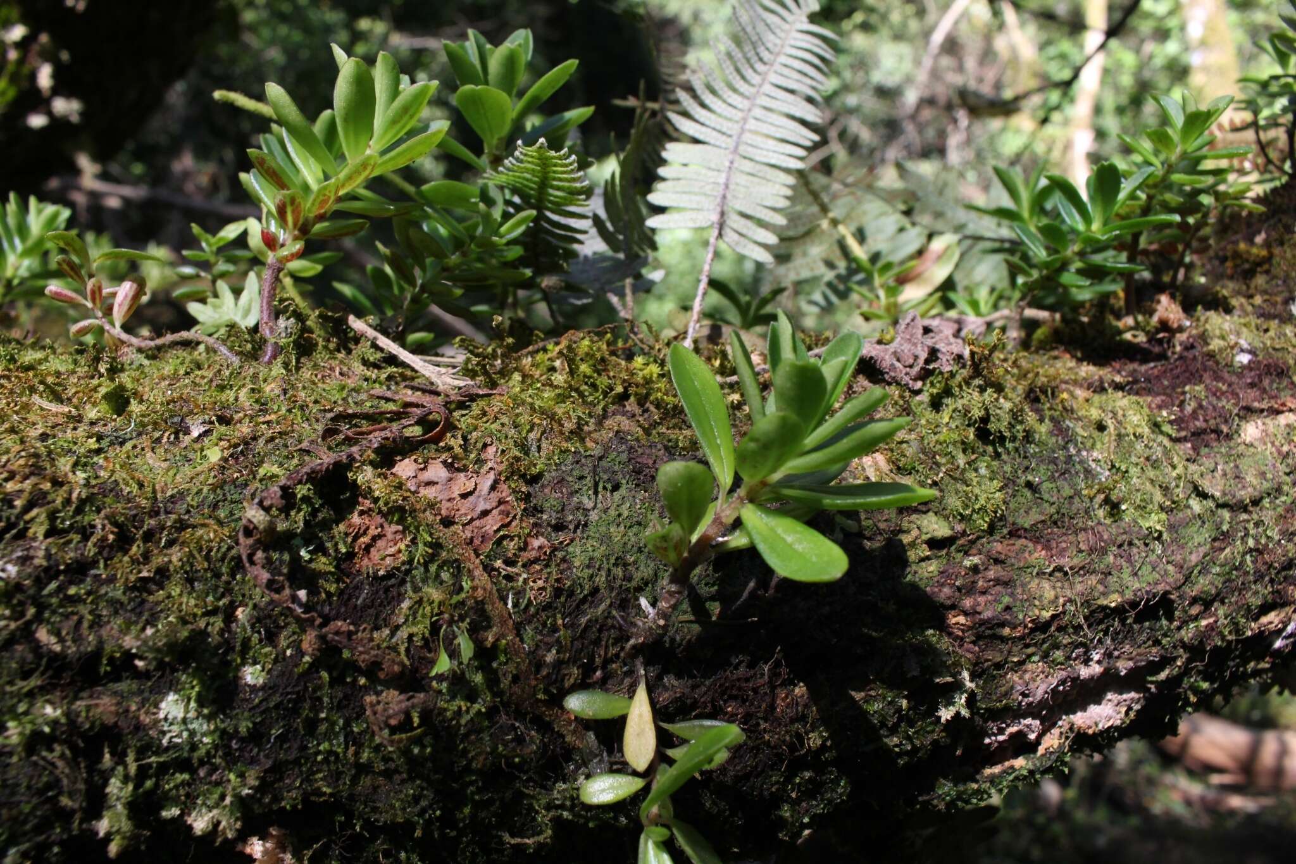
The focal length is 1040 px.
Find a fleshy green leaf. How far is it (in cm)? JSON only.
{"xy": [855, 495], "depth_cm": 27.7}
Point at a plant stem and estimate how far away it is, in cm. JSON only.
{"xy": [691, 565], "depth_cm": 29.4}
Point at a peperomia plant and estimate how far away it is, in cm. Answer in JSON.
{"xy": [772, 461], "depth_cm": 27.2}
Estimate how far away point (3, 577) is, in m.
0.264
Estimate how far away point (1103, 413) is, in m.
0.376
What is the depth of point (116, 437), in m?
0.306
